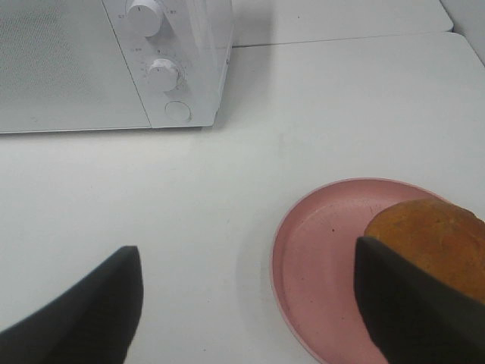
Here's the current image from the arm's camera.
Drag the round pink plate at (318, 249) horizontally toward the nearest side edge of the frame. Which of its sides is at the front, left or right?
=> right
Once the photo is flipped top to bottom, which side of the frame holds the round pink plate at (318, 249), right or left?
=> right
